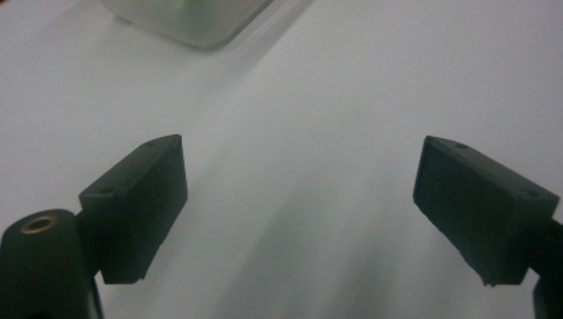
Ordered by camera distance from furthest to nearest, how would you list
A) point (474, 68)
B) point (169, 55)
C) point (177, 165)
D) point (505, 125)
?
1. point (169, 55)
2. point (474, 68)
3. point (505, 125)
4. point (177, 165)

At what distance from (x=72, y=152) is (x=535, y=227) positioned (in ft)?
0.711

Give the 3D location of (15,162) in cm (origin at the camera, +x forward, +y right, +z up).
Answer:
(17.6, -16.4, -0.2)

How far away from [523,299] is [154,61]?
0.244m

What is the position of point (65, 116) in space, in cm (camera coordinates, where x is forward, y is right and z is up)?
(19.3, -14.6, 2.9)

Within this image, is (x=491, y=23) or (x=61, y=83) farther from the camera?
(x=61, y=83)

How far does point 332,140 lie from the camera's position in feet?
0.506

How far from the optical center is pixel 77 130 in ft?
0.603

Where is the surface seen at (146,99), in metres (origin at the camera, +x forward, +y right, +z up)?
(0.191, -0.090, 0.040)

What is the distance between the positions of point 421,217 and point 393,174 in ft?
0.077

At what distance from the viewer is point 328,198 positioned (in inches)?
5.39

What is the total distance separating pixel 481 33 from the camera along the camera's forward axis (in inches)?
7.18

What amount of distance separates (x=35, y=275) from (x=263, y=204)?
0.095 metres

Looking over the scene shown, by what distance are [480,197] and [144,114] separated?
0.181m

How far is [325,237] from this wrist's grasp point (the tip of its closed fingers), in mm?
46

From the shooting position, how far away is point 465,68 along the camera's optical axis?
0.169 metres

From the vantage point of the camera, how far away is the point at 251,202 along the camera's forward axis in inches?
5.55

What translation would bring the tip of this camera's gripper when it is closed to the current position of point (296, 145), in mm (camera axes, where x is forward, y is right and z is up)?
(48, 3, 3)

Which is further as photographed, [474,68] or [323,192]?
[474,68]

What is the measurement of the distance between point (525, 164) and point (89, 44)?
1.004 ft

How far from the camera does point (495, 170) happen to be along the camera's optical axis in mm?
76

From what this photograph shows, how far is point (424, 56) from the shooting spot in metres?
0.178

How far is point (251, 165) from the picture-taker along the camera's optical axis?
152 millimetres

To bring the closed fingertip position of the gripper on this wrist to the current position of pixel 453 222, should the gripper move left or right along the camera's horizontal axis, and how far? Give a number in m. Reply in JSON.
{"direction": "right", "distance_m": 0.047}

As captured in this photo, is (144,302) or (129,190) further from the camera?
(144,302)

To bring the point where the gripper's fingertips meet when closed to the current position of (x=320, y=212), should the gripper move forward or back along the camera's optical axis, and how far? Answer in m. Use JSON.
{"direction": "forward", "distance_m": 0.026}

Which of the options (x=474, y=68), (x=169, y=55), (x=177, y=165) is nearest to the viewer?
(x=177, y=165)
